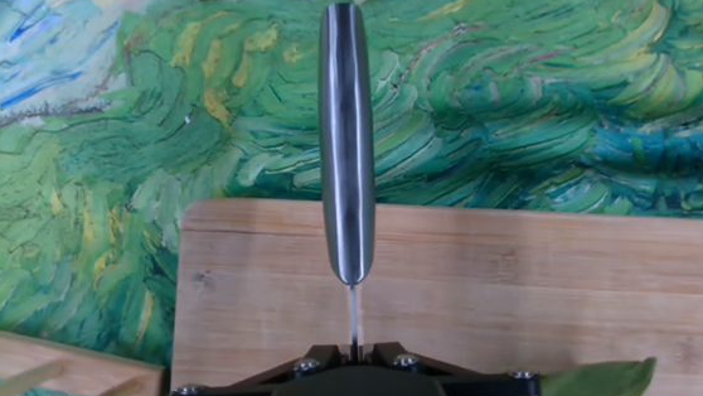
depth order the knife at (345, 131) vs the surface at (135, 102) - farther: the surface at (135, 102)
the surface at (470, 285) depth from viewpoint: 300 mm
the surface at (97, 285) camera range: 323 mm
